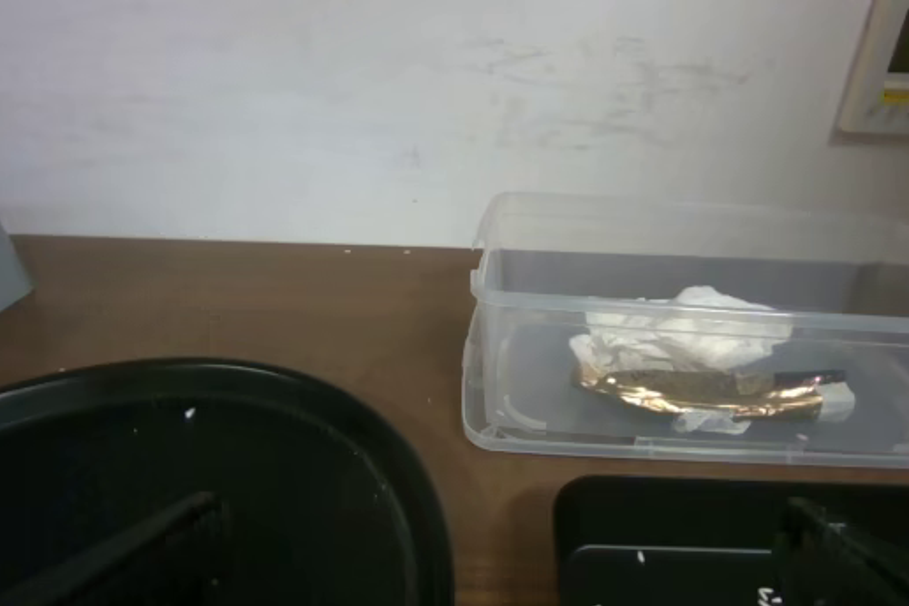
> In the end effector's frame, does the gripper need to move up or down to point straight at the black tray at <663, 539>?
It's down.
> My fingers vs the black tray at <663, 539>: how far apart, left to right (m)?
Probably 0.083 m to the right.
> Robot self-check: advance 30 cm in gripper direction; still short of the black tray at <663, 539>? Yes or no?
No.
